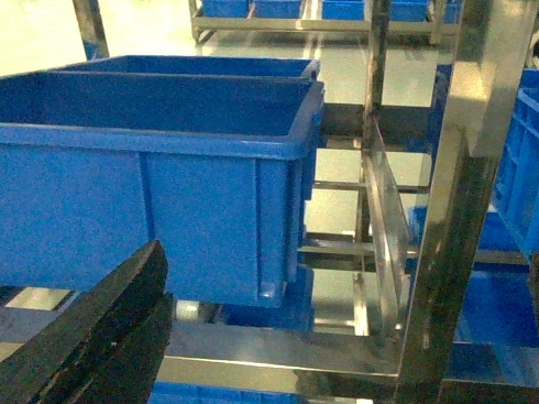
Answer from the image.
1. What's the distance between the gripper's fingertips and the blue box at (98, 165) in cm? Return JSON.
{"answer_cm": 35.2}
